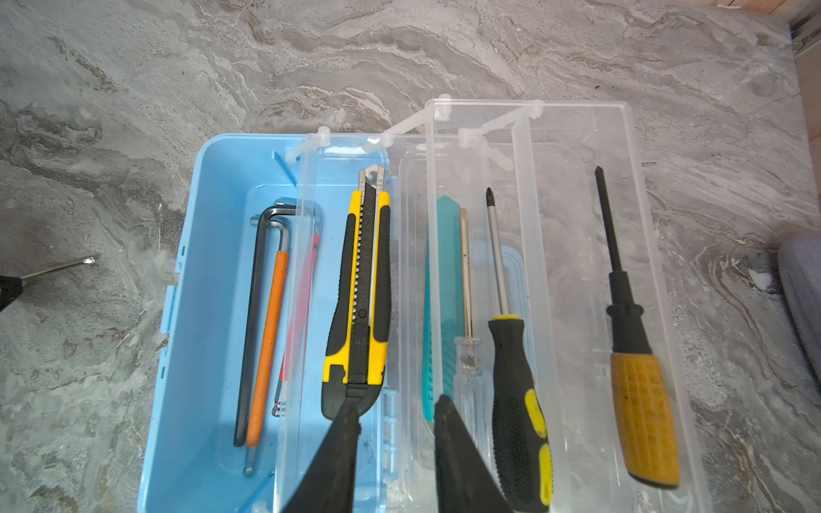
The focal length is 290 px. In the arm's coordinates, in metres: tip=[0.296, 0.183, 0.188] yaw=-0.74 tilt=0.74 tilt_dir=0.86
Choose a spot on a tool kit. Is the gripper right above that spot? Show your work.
Tool kit: at (326, 298)
Going straight down, the gripper lands at: (394, 364)
Error right in the image ≈ -0.065 m
Error up in the image ≈ 0.057 m
Image right, in the arm's axes = (cos(yaw), sin(yaw)) = (cos(-0.74), sin(-0.74)) = (0.738, -0.674)
Image up, in the arm's axes = (-sin(yaw), cos(yaw)) = (0.674, 0.738)
Move = error right × image right + error up × image up = -0.065 × (0.738, -0.674) + 0.057 × (0.674, 0.738) = (-0.010, 0.086) m
New position = tip + move = (0.296, 0.183) + (-0.010, 0.086) = (0.286, 0.269) m
Length of the move = √((-0.010)² + 0.086²) = 0.087 m
Lined up (within 0.02 m)? 0.087 ≥ 0.02, so no
